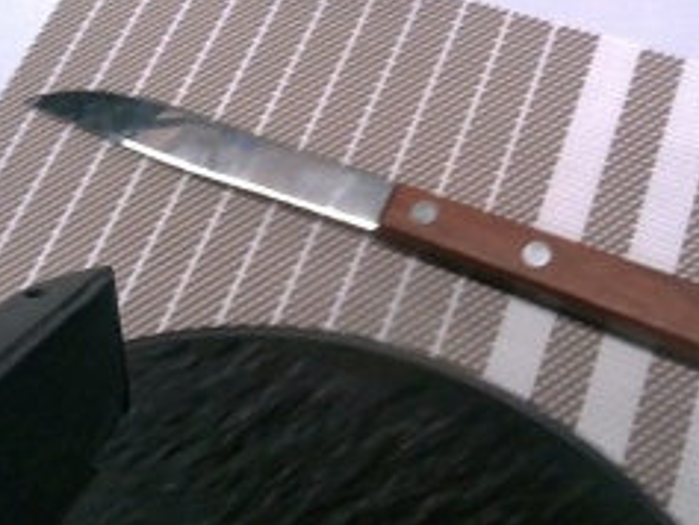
> the depth at the striped brown placemat at (697, 145)? A rough figure will do. Say it as you would aloud.
fifteen centimetres
> i need the depth for the black round plate at (376, 482)
A rough figure will do. Say it as you would aloud.
twelve centimetres
> The spot at (296, 89) is how far from the camera? A rough figure will do. Say it as you would aloud.
seventeen centimetres
> For this image, is the camera closer to the spot at (278, 125) or not, when compared with the spot at (697, 320)? Reply YES or NO.
NO
